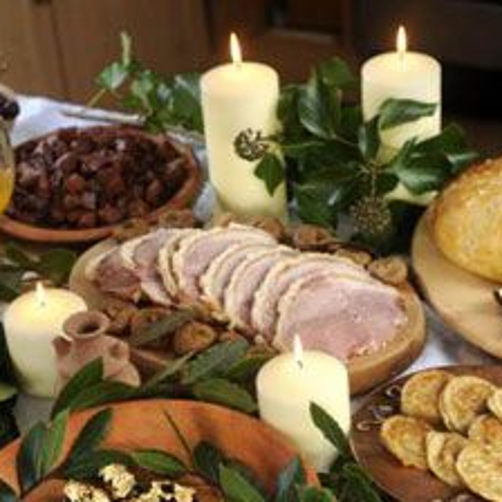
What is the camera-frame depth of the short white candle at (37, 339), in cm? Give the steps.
Edges: (64, 288), (26, 392)
True size across the line of sight ≈ 11.0 cm
Apparent size = √((64 - 26)² + (392 - 288)²) = 111 px
Focal length ≈ 1280 px
Depth = focal length × true size / apparent size = 1280 × 11.0 / 111 = 126.8 cm
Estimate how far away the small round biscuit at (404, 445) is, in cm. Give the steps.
Edges: (405, 415), (405, 466)
True size across the line of sight ≈ 4.7 cm
Apparent size = 466 - 415 = 51 px
Depth = focal length × true size / apparent size = 1280 × 4.7 / 51 = 118.0 cm
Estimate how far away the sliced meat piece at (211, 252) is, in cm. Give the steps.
Edges: (175, 293), (258, 229)
True size across the line of sight ≈ 11.5 cm
Apparent size = √((258 - 175)² + (293 - 229)²) = 105 px
Depth = focal length × true size / apparent size = 1280 × 11.5 / 105 = 140.2 cm
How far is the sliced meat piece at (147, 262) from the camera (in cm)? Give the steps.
Edges: (161, 229), (161, 304)
True size across the line of sight ≈ 8.3 cm
Apparent size = 304 - 229 = 75 px
Depth = focal length × true size / apparent size = 1280 × 8.3 / 75 = 141.7 cm
